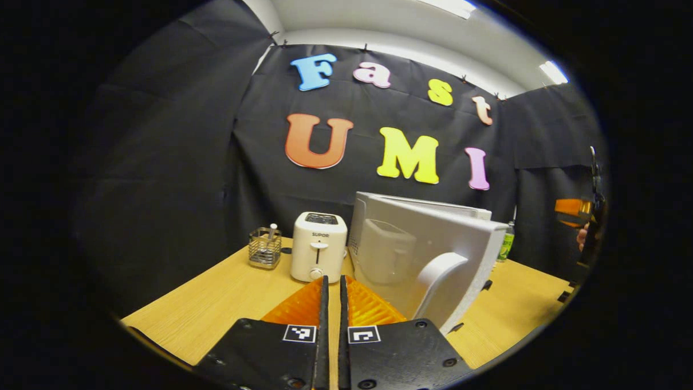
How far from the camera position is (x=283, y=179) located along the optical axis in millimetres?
746

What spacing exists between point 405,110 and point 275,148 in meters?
0.69

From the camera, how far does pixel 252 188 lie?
0.73 metres

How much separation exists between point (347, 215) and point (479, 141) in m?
0.95

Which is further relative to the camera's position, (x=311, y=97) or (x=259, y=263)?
(x=311, y=97)

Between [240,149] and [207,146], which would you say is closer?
[207,146]

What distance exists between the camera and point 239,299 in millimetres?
236

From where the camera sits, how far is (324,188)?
0.78 m

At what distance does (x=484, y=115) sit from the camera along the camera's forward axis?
2.911ft

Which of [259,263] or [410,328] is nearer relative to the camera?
[410,328]

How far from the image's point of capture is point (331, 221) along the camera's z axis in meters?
0.45

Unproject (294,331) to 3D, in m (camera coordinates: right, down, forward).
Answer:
(-0.023, 0.071, 0.059)

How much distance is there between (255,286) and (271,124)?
74.8 centimetres

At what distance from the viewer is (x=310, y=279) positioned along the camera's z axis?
0.36 m

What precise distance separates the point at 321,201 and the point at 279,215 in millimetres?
194

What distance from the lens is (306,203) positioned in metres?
0.76

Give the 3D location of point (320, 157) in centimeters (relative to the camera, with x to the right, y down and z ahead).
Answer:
(-11.3, -18.8, 77.7)
